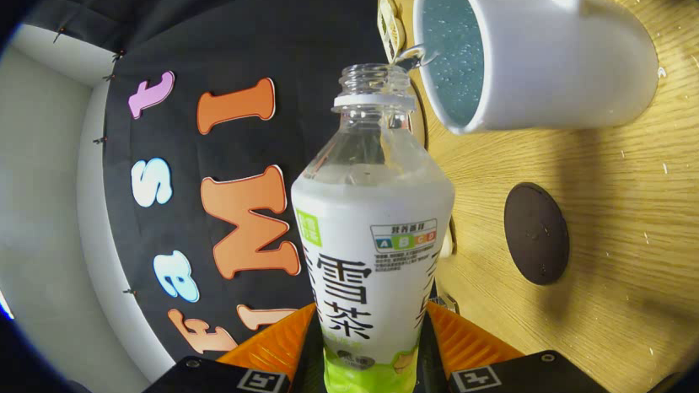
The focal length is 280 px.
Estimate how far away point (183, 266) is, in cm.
80.2
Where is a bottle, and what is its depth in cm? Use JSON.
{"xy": [372, 244], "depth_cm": 8.0}
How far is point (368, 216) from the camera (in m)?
0.077
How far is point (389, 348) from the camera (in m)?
0.099
